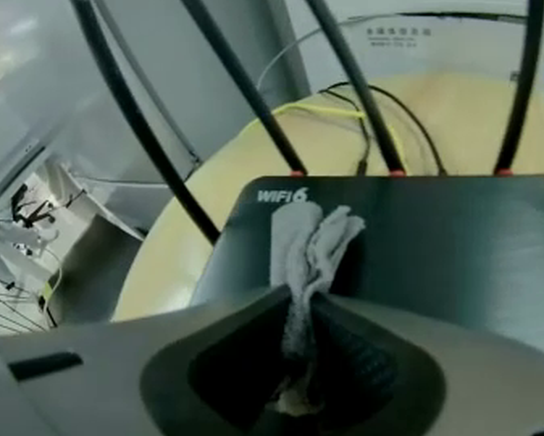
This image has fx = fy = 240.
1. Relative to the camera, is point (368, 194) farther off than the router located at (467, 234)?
Yes.
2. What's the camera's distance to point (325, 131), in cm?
~27.8 cm.
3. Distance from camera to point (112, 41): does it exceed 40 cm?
No.
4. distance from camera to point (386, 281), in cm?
~12.4 cm.
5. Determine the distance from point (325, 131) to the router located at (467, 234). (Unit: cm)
~20.7 cm.
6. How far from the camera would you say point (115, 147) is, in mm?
~362 mm.
